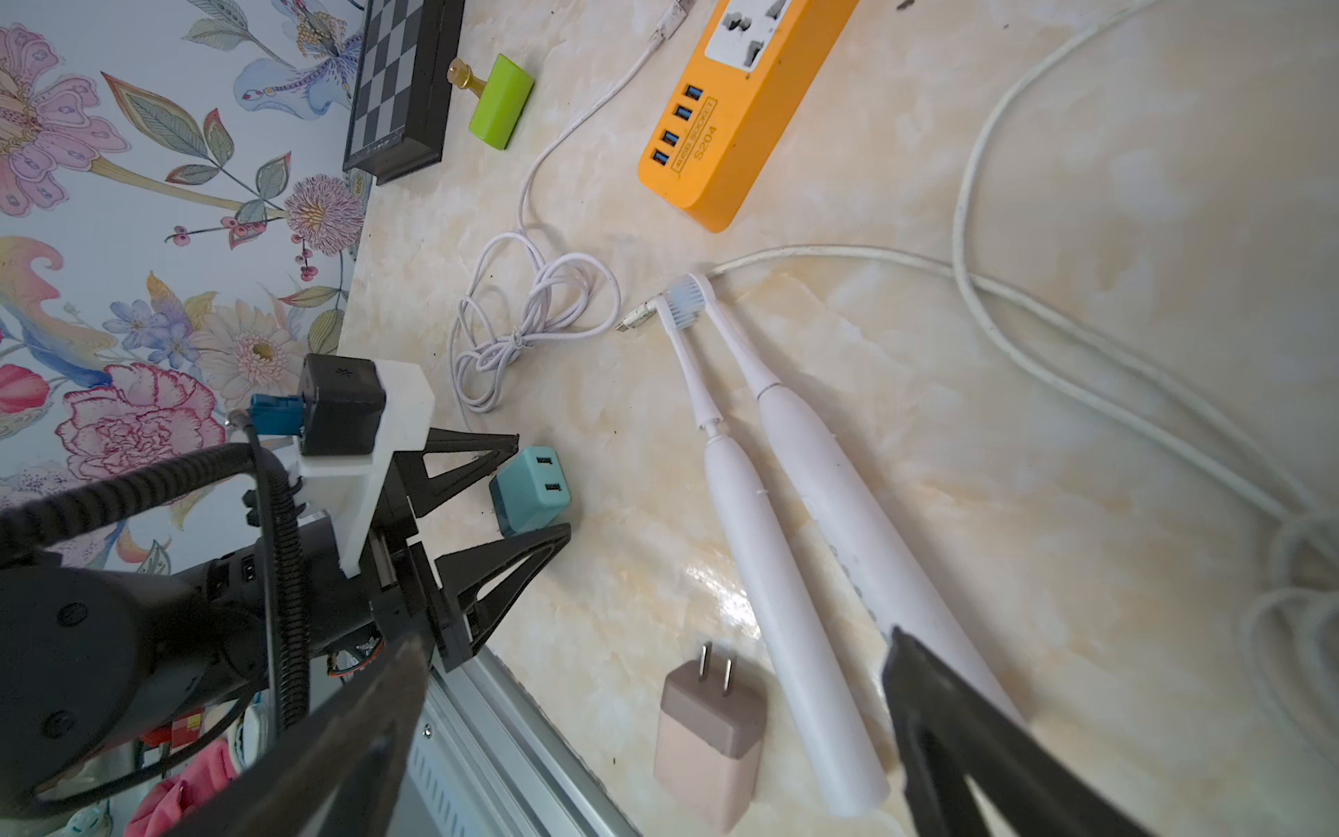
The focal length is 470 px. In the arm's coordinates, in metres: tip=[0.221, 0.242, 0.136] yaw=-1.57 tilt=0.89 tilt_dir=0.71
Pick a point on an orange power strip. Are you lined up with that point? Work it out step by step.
Orange power strip: at (764, 44)
Where the gripper would land if lowered vertically: (849, 577)
Gap right in the picture ≈ -0.012 m
Gap up in the picture ≈ 0.214 m
Picture right, in the arm's axes = (cos(yaw), sin(yaw)) = (cos(-1.57), sin(-1.57)) = (0.001, -1.000)
Picture up, in the arm's axes = (-sin(yaw), cos(yaw)) = (1.000, 0.001)
Move = gap right · picture right + gap up · picture up = -0.012 · (0.001, -1.000) + 0.214 · (1.000, 0.001) = (0.214, 0.012) m
New position = tip + move = (0.221, 0.242) + (0.214, 0.012) = (0.435, 0.254) m
Distance to move = √(0.214² + 0.012²) = 0.214 m
Lined up (within 0.02 m)? 0.214 ≥ 0.02, so no
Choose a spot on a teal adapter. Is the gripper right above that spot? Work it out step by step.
Teal adapter: at (527, 489)
Where the gripper would land if lowered vertically: (849, 577)
Gap right in the picture ≈ -0.172 m
Gap up in the picture ≈ 0.032 m
Picture right, in the arm's axes = (cos(yaw), sin(yaw)) = (cos(-1.57), sin(-1.57)) = (0.001, -1.000)
Picture up, in the arm's axes = (-sin(yaw), cos(yaw)) = (1.000, 0.001)
Move = gap right · picture right + gap up · picture up = -0.172 · (0.001, -1.000) + 0.032 · (1.000, 0.001) = (0.032, 0.172) m
New position = tip + move = (0.221, 0.242) + (0.032, 0.172) = (0.253, 0.414) m
Distance to move = √(0.032² + 0.172²) = 0.175 m
Lined up (within 0.02 m)? 0.175 ≥ 0.02, so no
